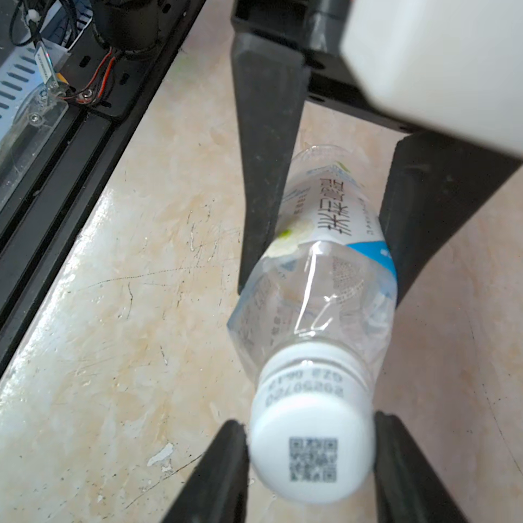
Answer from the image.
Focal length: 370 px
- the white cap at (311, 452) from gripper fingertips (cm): 1.3
